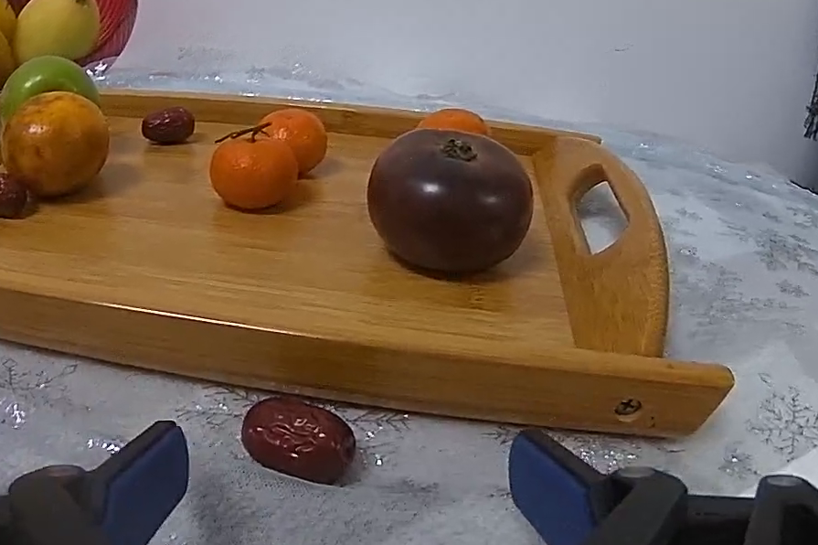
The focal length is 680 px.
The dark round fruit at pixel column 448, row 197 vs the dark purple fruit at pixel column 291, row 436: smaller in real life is the dark purple fruit.
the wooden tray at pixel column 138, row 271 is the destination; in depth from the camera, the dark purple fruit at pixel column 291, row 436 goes farther
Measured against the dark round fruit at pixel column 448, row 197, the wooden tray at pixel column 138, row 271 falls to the left in the image.
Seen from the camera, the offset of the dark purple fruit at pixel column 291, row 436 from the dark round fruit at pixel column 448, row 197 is 2 inches left, 3 inches down and 3 inches back.
